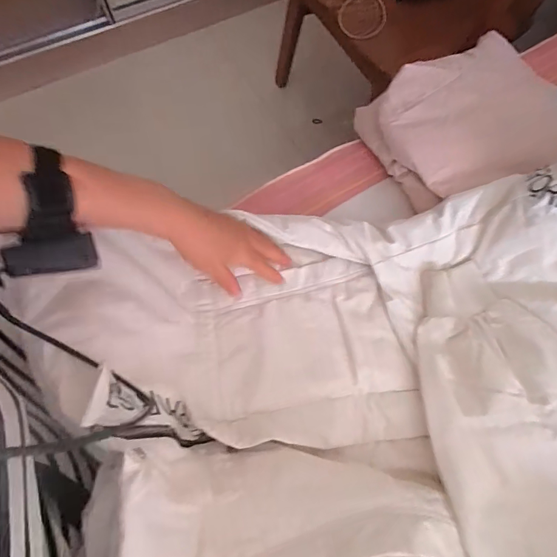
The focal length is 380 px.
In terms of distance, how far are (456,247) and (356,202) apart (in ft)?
0.514

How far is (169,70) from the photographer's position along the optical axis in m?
1.371

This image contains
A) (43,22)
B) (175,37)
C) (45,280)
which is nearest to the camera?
(45,280)

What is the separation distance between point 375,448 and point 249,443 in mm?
141

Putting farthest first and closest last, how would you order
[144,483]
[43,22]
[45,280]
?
1. [43,22]
2. [45,280]
3. [144,483]

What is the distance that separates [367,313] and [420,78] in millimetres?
340

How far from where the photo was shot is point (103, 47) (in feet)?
4.184

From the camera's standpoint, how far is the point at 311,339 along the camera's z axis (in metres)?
0.467

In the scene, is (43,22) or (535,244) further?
(43,22)

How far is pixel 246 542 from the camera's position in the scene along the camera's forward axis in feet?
1.117

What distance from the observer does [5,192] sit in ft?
0.982

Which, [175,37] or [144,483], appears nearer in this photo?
[144,483]

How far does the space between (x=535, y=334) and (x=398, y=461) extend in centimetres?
21.6

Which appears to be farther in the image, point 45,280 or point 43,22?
point 43,22

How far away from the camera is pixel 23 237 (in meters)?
0.322

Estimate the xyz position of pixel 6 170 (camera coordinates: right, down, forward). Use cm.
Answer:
(-20.9, -8.3, 29.7)

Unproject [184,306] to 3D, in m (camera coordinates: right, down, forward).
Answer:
(-0.115, 0.034, 0.475)

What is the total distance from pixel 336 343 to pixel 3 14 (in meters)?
1.496

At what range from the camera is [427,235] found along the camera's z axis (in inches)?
19.35

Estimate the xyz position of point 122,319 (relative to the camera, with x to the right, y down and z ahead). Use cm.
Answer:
(-16.3, 4.2, 40.6)

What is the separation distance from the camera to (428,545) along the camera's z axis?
324 millimetres

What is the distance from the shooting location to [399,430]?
438 millimetres

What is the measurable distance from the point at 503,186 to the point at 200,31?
1312 mm
